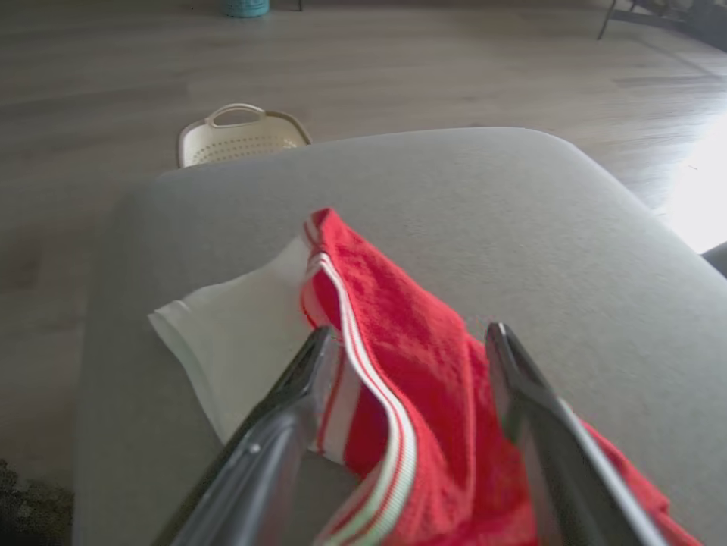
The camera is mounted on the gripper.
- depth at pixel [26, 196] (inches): 35
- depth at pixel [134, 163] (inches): 38
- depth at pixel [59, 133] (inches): 41
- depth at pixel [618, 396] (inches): 8
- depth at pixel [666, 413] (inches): 8
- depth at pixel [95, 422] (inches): 9
